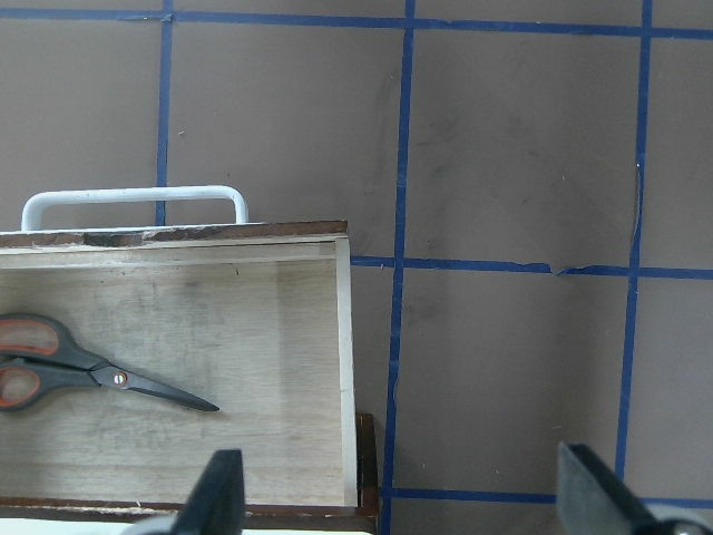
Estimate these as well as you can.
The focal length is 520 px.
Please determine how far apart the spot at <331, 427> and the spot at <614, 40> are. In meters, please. 0.455 meters
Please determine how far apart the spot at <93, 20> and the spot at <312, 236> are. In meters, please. 0.363 meters
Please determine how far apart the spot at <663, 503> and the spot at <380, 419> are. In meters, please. 0.304 meters
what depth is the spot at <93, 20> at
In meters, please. 0.514 meters
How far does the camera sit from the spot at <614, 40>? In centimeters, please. 50.8 centimeters
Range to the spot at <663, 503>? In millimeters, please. 529 millimeters
